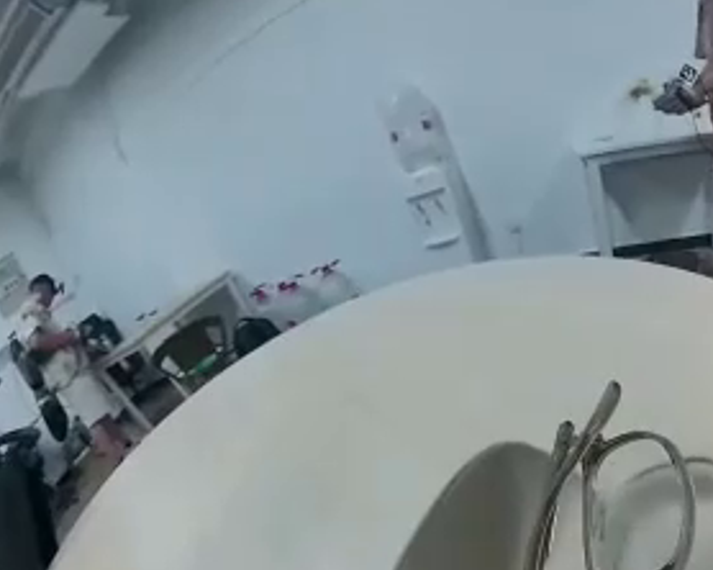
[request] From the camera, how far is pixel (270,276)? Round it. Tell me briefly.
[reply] In this image, the depth of pixel (270,276) is roughly 3.2 m.
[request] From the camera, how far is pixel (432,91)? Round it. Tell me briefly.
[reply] In this image, the depth of pixel (432,91) is roughly 2.3 m.
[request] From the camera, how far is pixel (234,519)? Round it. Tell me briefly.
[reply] In this image, the depth of pixel (234,519) is roughly 0.3 m.
